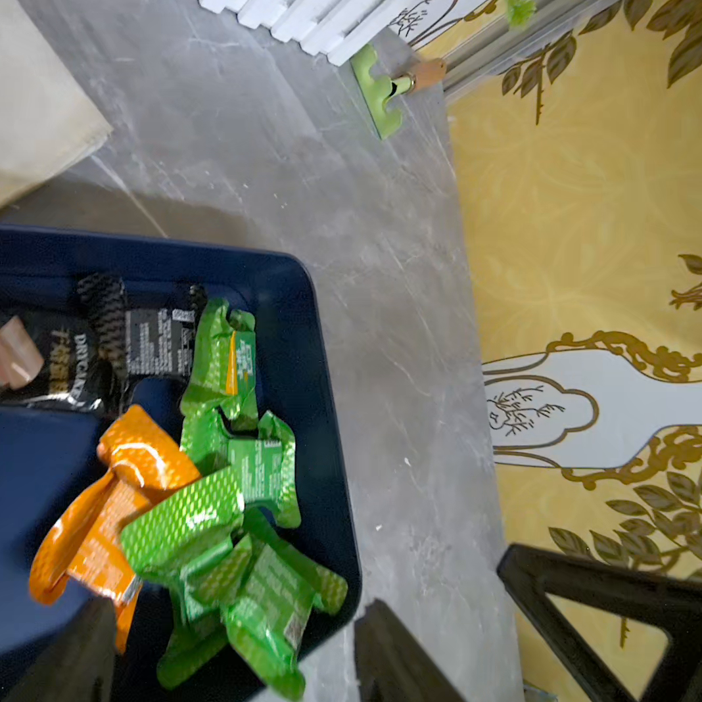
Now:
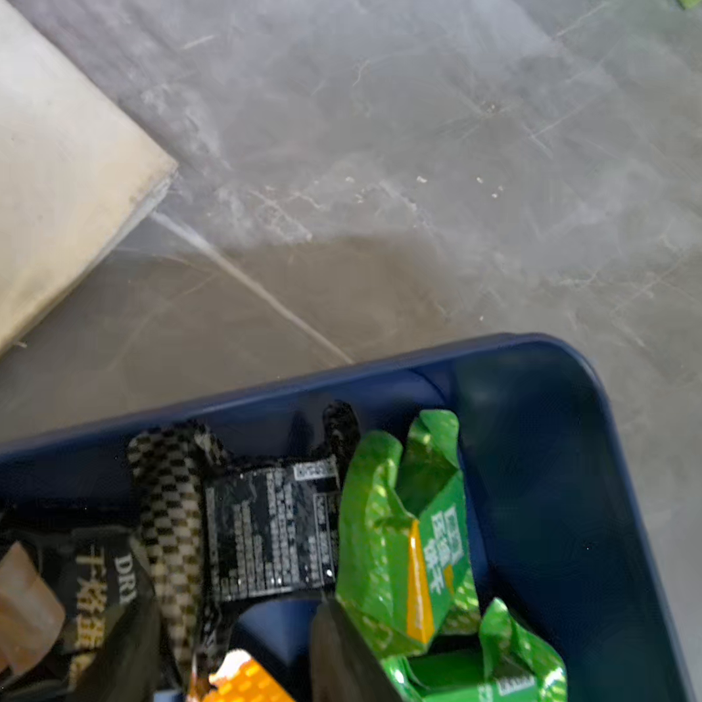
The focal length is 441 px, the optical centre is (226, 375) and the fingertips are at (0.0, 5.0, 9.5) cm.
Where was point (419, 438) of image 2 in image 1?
[235, 317]
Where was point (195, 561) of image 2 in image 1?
[120, 346]
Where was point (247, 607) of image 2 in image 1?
[143, 378]
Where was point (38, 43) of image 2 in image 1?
[28, 23]
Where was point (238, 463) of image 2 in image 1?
[140, 306]
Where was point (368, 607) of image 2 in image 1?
[207, 382]
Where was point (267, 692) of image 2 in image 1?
[150, 428]
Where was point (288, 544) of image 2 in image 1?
[167, 351]
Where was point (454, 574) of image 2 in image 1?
[247, 379]
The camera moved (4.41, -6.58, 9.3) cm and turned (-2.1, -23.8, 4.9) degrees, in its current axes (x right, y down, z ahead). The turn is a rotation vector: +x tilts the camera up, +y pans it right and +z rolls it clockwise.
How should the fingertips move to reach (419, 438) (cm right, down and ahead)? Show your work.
In image 1: (235, 317)
Lens distortion: small
With the camera's turn undone = (235, 317) rotated by (2.1, 23.8, -4.9) degrees = (425, 284)
Parallax in y = 284 − 438 = -154 px
Pixels from centre = 284 − 375 = -91 px
Depth = (focal length × move down − pixels from centre × move ahead) / parallax = (441 × (-6.58) − (-91) × 9.3) / (-154) = (-2901.78 − (-846.3)) / (-154) = -2055.48 / (-154) = 13.3 cm
Right of the camera = (x − centre x) × depth / focal length = (419 − 226) × 13.3 / 441 = 5.8 cm
Down from the camera = (y − centre y) × depth / focal length = (438 − 375) × 13.3 / 441 = 1.9 cm
Offset = (right, down, depth) − fingertips = (5.8, 1.9, 13.3) − (0.0, 5.0, 9.5) = (5.8, -3.1, 3.8) cm
If I closed now, would that point be between the fingertips? no
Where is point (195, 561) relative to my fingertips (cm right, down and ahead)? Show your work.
In image 1: (120, 346)
Lens distortion: small
With the camera's turn undone = (120, 346) rotated by (2.1, 23.8, -4.9) degrees = (303, 331)
Parallax in y = 331 − 561 = -230 px
Pixels from centre = 331 − 375 = -44 px
Depth = (focal length × move down − pixels from centre × move ahead) / parallax = (441 × (-6.58) − (-44) × 9.3) / (-230) = (-2901.78 − (-409.2)) / (-230) = -2492.58 / (-230) = 10.8 cm
Right of the camera ≈ -0.8 cm
Down from the camera ≈ 4.3 cm
Offset = (right, down, depth) − fingertips = (-0.8, 4.3, 10.8) − (0.0, 5.0, 9.5) = (-0.8, -0.7, 1.3) cm
If I closed now, would that point be between the fingertips? maybe
